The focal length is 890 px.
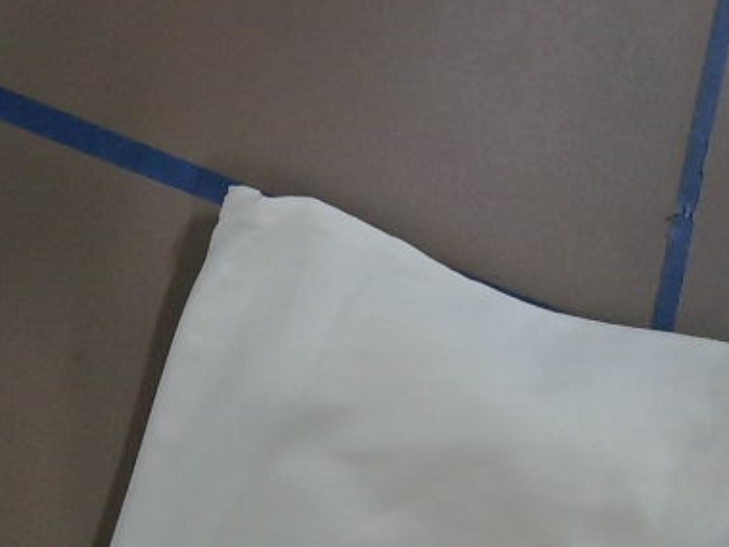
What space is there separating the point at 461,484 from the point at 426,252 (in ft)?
0.256

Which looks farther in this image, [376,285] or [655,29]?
[655,29]

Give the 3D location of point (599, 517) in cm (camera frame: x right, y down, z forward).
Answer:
(8.0, 8.3, 30.9)

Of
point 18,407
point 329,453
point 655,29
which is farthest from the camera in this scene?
point 655,29

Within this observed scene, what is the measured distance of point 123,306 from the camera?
0.891 feet

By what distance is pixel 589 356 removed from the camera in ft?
1.046

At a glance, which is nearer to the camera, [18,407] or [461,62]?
[18,407]

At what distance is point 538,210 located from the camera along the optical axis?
325 mm

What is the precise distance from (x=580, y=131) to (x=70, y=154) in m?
0.184

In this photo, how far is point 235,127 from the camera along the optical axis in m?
0.292

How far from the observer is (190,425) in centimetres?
26.6

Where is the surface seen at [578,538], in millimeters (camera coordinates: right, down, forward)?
(72, 89, 305)

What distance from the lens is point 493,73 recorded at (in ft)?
1.075

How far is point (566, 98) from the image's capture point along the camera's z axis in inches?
13.25

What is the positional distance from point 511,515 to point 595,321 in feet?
0.250

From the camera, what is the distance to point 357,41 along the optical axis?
0.312 meters

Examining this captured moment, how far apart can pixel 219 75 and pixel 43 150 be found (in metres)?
0.062

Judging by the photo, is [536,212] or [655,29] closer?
[536,212]

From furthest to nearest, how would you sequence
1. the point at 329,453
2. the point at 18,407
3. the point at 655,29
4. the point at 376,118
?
the point at 655,29
the point at 376,118
the point at 329,453
the point at 18,407

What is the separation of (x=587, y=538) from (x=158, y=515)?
14.4 cm

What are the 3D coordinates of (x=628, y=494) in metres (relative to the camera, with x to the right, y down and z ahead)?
(0.091, 0.076, 0.314)

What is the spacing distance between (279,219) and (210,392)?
0.059 m

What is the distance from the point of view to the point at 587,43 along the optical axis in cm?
34.4
